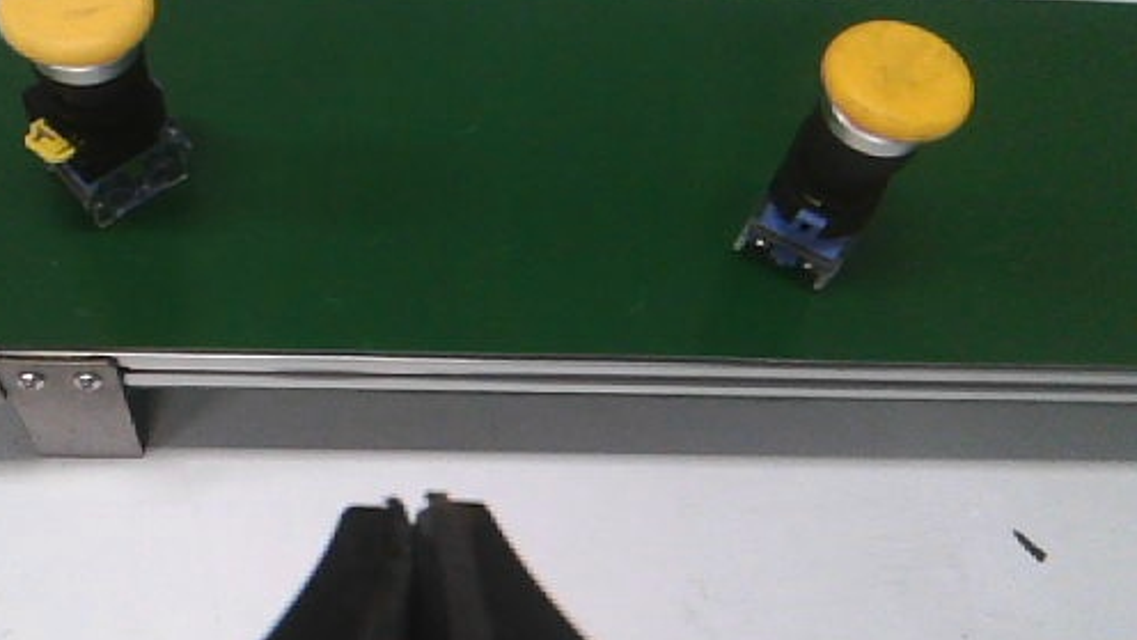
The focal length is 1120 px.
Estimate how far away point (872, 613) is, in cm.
36.8
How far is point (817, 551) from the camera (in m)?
0.38
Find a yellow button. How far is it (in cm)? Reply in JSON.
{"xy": [897, 79], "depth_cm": 28.3}
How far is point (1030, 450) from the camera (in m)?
0.40
